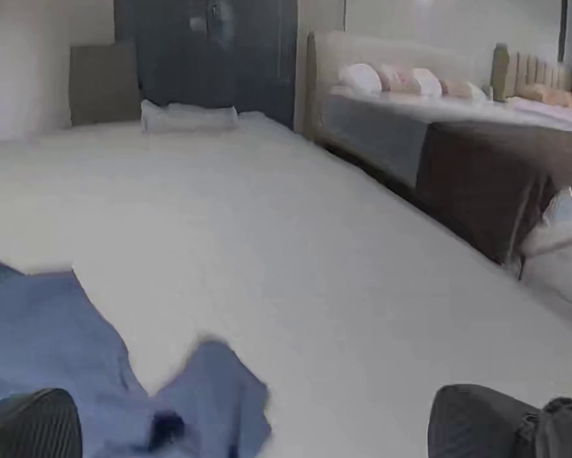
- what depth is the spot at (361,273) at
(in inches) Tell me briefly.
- About 18.0 inches.
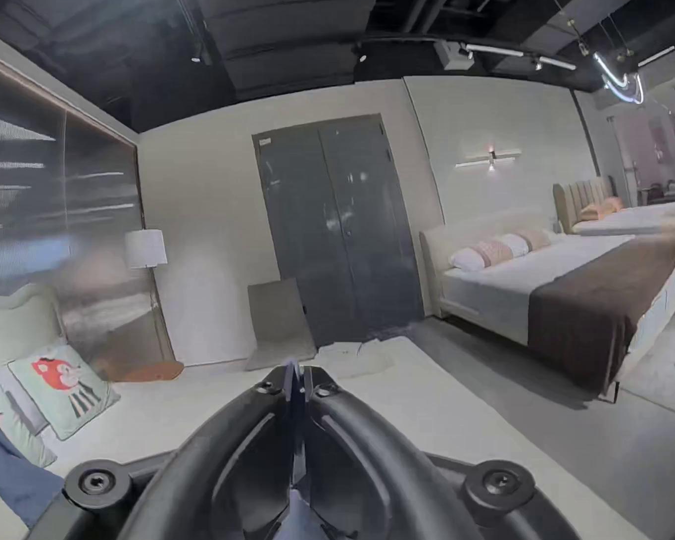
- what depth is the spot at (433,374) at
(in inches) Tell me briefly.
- About 37.4 inches.
